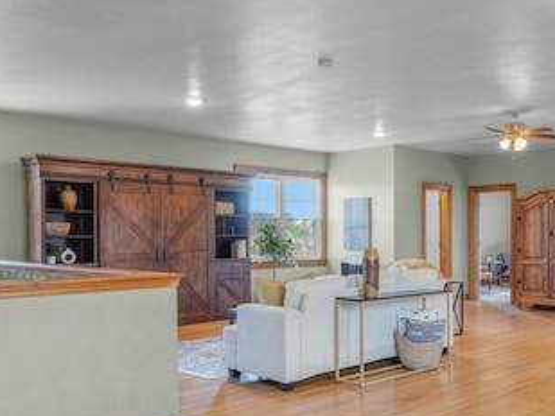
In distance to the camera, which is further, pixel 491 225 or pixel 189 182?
pixel 491 225

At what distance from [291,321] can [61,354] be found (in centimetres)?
190

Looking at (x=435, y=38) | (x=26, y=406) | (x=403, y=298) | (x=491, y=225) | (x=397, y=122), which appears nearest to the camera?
(x=26, y=406)

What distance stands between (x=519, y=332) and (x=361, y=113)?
10.9ft

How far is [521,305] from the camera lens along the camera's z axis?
32.3 feet

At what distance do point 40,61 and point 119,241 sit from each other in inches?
118

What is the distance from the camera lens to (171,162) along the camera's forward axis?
8967 millimetres

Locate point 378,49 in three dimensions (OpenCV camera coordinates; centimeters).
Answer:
(75, -117, 472)

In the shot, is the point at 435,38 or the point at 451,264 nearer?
the point at 435,38

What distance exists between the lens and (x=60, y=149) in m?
8.00

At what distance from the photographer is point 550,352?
619 centimetres

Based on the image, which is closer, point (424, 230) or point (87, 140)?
point (87, 140)

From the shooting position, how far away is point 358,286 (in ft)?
18.3

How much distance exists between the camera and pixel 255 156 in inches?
387

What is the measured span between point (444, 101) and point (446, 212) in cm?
477

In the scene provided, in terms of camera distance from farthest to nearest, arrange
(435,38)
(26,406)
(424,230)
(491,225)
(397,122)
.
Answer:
(491,225) > (424,230) > (397,122) > (435,38) > (26,406)

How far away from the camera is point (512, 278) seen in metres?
10.1

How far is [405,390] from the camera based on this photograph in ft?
16.2

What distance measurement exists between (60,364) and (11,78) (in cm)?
316

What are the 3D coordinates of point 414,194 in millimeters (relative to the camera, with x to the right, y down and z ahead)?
(2222, -219, 10130)

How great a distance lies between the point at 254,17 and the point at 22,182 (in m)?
4.57

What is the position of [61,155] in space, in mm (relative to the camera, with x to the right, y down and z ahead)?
(-2493, -604, 8007)

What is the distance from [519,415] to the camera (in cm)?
408
